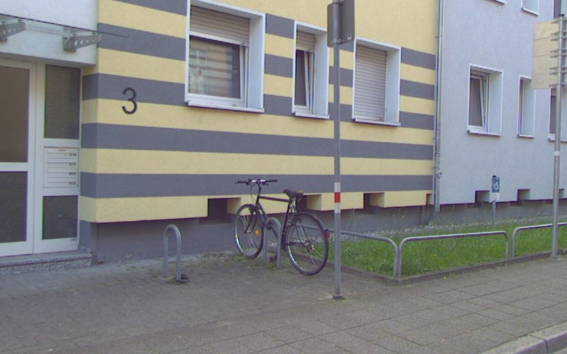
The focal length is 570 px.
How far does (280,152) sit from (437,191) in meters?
4.01

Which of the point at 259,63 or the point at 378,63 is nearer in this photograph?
the point at 259,63

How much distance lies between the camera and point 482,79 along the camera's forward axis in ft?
41.5

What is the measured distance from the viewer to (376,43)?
10069mm

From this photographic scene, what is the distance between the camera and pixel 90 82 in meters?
6.62

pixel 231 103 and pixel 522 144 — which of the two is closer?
pixel 231 103

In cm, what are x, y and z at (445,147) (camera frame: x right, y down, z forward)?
(315, -57, 1123)

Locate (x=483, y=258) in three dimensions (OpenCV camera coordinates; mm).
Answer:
(2701, 1061, 7801)

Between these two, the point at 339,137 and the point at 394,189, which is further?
the point at 394,189

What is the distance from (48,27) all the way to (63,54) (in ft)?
1.02

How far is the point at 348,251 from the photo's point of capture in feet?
24.8

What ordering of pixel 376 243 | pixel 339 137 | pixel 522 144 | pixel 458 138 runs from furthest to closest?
pixel 522 144
pixel 458 138
pixel 339 137
pixel 376 243

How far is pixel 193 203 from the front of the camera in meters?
7.43

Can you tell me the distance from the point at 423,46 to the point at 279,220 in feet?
17.4

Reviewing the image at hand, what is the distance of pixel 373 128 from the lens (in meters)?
9.81

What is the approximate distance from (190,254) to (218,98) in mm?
2145

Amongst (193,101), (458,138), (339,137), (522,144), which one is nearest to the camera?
(193,101)

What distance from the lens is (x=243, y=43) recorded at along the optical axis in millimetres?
8336

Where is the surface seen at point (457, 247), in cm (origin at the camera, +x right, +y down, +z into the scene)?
(244, 96, 812)

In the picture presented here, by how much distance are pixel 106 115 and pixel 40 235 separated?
154 cm

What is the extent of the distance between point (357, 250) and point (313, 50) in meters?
3.32

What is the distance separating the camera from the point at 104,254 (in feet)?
22.1

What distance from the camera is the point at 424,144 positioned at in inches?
424
